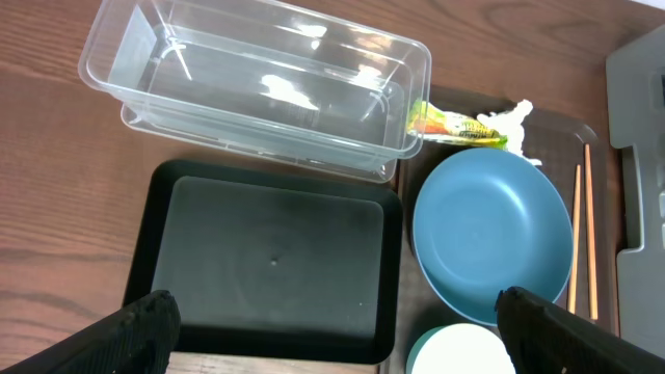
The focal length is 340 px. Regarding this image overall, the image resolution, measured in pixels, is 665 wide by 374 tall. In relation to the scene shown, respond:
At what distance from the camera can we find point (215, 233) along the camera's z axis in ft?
1.24

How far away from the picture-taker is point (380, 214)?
0.41 metres

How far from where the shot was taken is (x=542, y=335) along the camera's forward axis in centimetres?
7.6

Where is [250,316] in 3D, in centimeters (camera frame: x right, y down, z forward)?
(-9.1, 14.0, 36.5)

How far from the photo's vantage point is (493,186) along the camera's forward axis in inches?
17.23

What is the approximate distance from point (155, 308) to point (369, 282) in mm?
331

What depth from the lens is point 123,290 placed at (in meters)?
0.35

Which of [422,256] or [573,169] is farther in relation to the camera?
[573,169]

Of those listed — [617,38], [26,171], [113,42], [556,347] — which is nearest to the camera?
[556,347]

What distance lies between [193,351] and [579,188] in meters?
0.53

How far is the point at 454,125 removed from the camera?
1.445 feet

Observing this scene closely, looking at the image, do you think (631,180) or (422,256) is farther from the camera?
(631,180)

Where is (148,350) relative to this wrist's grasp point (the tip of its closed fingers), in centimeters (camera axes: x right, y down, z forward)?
(-4.5, 0.6, -1.3)

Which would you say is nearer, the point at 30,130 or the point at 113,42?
the point at 113,42

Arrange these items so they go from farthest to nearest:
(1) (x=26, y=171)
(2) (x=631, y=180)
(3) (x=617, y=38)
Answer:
(3) (x=617, y=38) → (2) (x=631, y=180) → (1) (x=26, y=171)

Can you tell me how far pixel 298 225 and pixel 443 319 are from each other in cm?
20.3

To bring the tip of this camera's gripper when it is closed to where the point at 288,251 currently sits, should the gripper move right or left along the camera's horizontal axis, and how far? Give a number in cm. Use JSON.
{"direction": "left", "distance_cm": 5.2}

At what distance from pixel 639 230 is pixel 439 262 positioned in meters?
0.27

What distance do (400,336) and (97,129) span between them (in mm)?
419

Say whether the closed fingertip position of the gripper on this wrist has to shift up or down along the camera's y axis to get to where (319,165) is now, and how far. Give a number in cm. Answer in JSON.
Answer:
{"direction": "up", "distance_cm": 6.0}

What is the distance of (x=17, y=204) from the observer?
0.35 m

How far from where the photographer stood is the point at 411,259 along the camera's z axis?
405 mm

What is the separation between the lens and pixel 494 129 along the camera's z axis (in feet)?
1.42

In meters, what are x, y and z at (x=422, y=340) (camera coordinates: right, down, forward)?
(0.099, 0.172, 0.378)

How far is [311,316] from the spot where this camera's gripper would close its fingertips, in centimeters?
30.2

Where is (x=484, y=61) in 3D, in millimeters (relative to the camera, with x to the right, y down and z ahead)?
(220, -184, 491)

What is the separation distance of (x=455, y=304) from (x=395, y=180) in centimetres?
16.0
